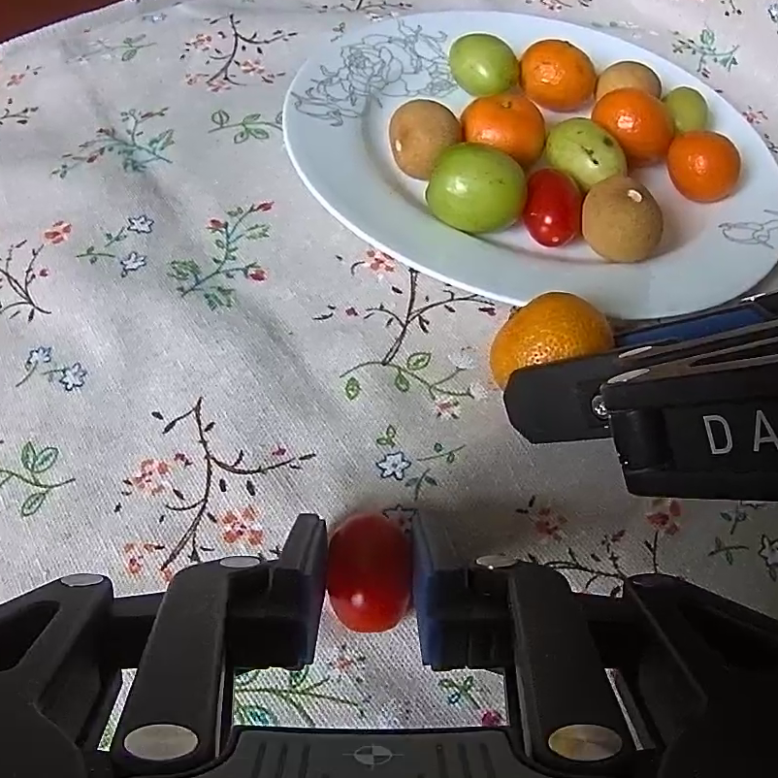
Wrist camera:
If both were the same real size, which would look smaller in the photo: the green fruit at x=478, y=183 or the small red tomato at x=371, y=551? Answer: The green fruit
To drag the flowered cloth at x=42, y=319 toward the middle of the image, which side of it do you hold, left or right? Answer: Right
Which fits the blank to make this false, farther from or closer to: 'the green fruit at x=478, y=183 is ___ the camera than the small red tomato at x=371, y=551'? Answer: Closer to
